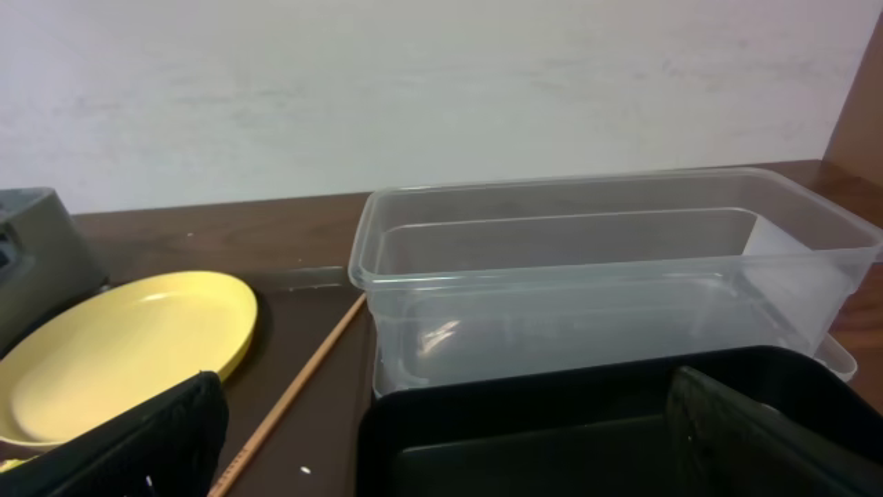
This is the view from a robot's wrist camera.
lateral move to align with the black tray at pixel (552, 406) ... right 7 centimetres
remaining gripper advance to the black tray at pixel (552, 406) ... 13 centimetres
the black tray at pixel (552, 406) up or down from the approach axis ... down
